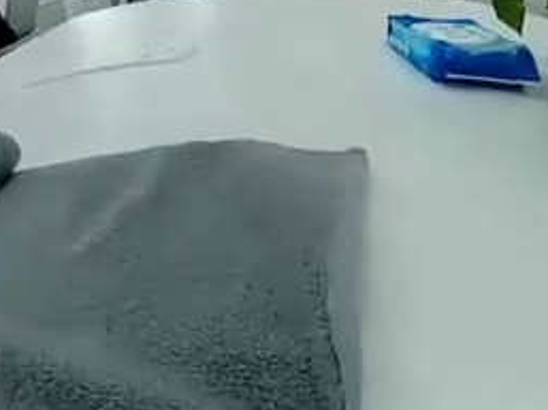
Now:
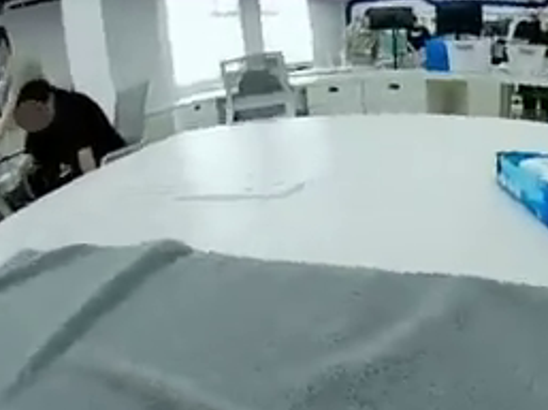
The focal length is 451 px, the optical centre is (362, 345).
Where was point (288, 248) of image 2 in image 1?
[176, 106]
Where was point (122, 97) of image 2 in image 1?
out of view
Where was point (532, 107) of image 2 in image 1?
out of view
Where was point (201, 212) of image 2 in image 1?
[86, 86]
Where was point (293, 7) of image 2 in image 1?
out of view
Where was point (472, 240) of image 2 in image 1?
[353, 90]
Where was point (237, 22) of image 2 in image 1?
out of view
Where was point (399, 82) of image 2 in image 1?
out of view
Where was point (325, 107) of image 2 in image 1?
out of view
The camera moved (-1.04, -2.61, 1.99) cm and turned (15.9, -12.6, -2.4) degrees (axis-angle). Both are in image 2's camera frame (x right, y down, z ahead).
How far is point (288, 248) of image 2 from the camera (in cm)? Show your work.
Match in image 1: (176, 106)
Lens distortion: too large to triangulate
Depth ≈ 35.5 cm
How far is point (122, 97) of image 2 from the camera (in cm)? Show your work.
Match in image 1: out of view, so can't triangulate
Depth ≈ 194.9 cm
